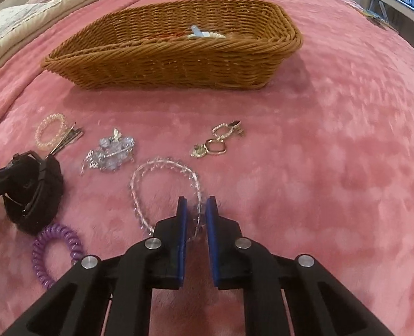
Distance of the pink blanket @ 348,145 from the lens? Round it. Approximately 14 cm.
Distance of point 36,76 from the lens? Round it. Approximately 27 cm.
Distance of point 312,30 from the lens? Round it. Approximately 28 cm.
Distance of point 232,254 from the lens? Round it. Approximately 8 cm.
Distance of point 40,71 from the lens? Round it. Approximately 28 cm.
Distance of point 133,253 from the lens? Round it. Approximately 7 cm.
